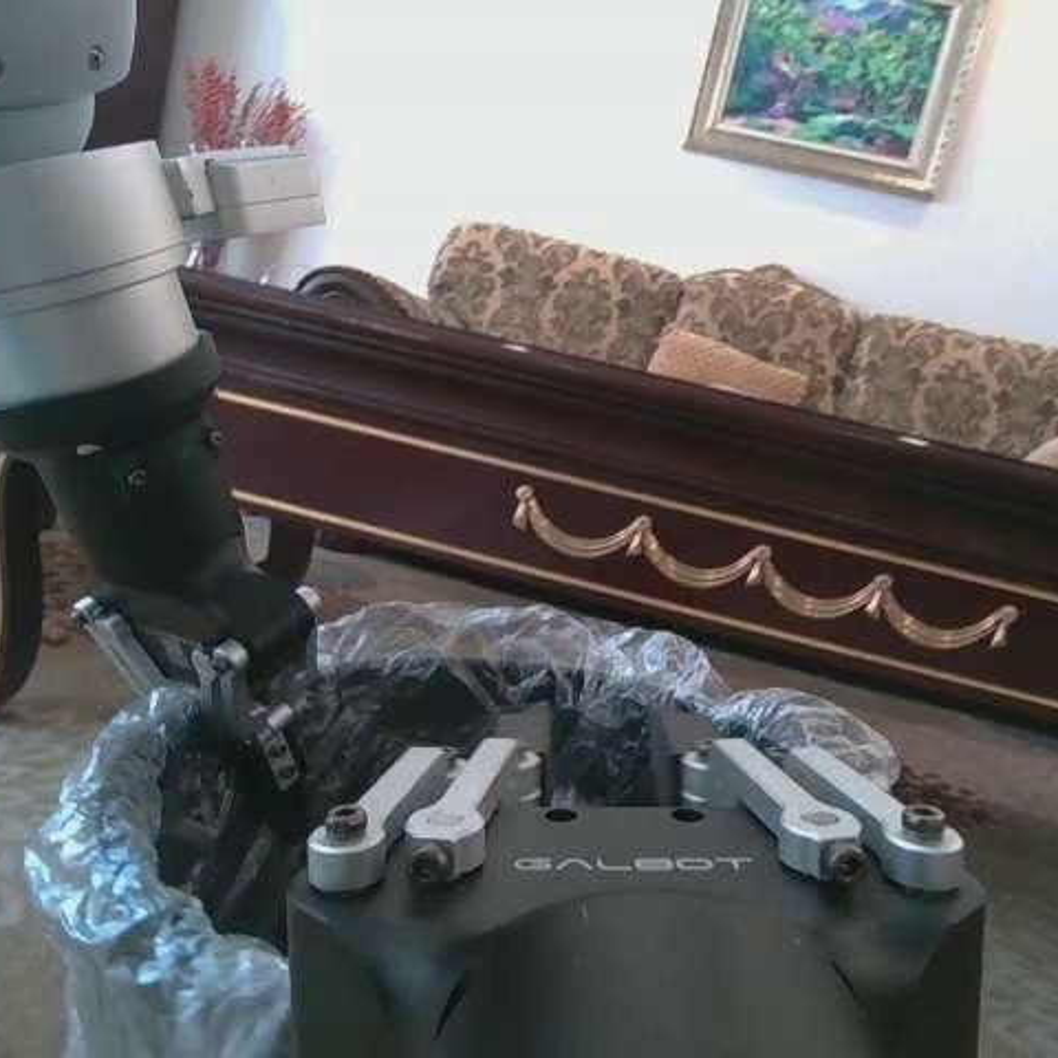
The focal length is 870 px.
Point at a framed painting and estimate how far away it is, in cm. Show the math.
Pixel: (843, 89)
Edge pixels: (710, 49), (961, 101)
Size in pixels = √((961 − 710)² + (101 − 49)²) = 256 px
Real size ≈ 79.8 cm
Distance = focal length × real size / size in pixels = 870 × 79.8 / 256 = 271.2 cm
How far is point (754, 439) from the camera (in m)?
0.752
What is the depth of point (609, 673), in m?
0.343
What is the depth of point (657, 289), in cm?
259.9
